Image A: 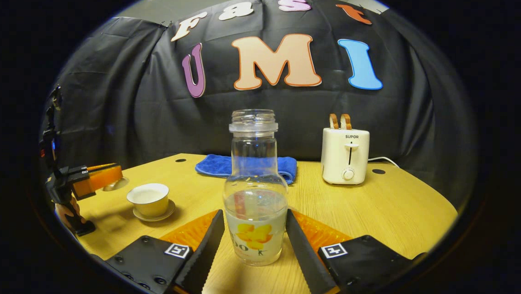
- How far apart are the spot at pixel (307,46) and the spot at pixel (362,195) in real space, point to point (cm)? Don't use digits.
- Sixty centimetres
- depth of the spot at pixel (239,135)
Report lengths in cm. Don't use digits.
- Eleven centimetres
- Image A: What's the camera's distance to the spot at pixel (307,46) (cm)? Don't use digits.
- Forty-three centimetres
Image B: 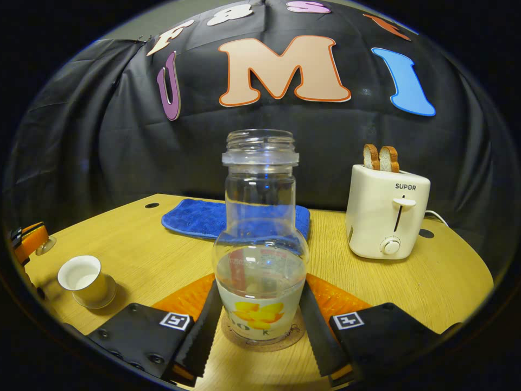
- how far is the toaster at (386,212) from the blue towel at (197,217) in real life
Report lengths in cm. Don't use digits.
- Thirty-seven centimetres
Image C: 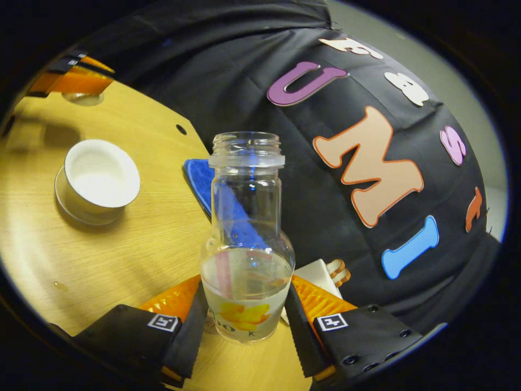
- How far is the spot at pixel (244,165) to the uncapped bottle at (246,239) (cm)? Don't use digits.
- Four centimetres
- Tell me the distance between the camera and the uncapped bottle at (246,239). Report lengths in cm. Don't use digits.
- Nine centimetres
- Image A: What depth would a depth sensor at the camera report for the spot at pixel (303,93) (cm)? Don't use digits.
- Forty-nine centimetres
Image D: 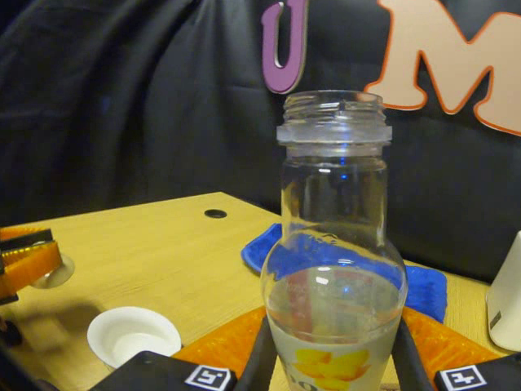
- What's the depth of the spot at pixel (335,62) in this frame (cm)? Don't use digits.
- Forty-eight centimetres
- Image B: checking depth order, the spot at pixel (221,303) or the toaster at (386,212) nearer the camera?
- The spot at pixel (221,303)
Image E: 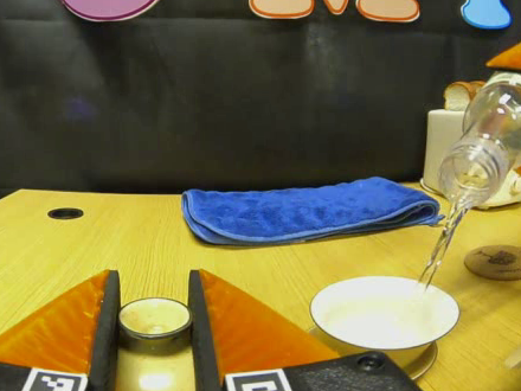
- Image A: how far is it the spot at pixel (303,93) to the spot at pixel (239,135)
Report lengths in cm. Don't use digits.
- Forty-seven centimetres
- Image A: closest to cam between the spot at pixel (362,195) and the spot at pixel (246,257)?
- The spot at pixel (246,257)
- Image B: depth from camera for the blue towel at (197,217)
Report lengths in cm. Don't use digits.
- Thirty-eight centimetres
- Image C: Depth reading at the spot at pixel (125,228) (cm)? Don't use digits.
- Eighteen centimetres
